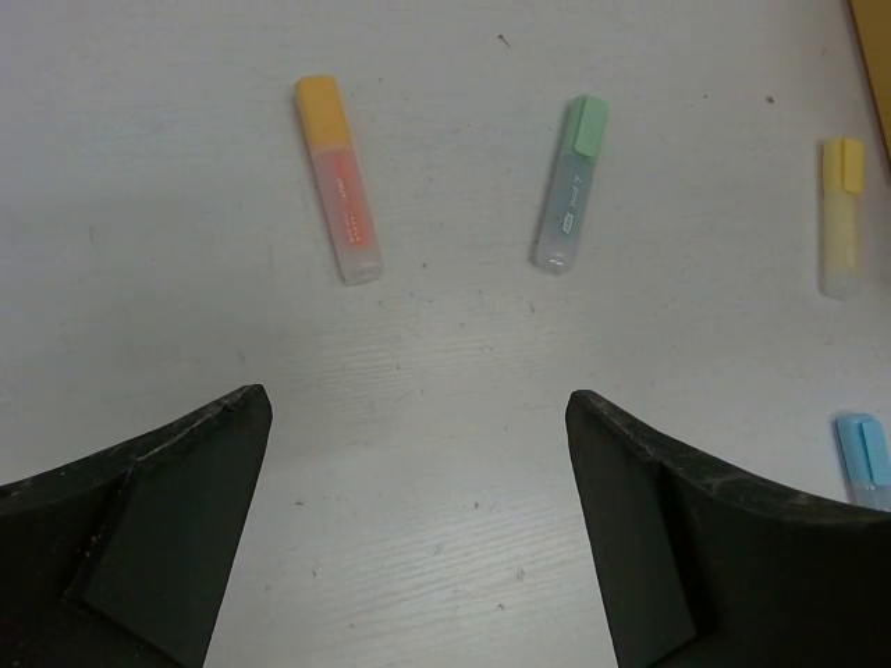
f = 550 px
> Check whether the end effector's approach axis comes within 3 cm of the orange highlighter near (320, 105). (yes/no)
no
> Is the gripper going to be short of the yellow highlighter near (842, 153) even after moving 40 cm in the direction it points? (yes/no)
no
> Does the end effector have to travel left to line up with the yellow highlighter near (842, 153)? (yes/no)
no
> How far off is the green highlighter near (586, 118) from the hand's fingertips, in centimeters?
26.1
> Distance the end effector must still advance to draw level with the orange highlighter near (320, 105), in centimeters?
20.7
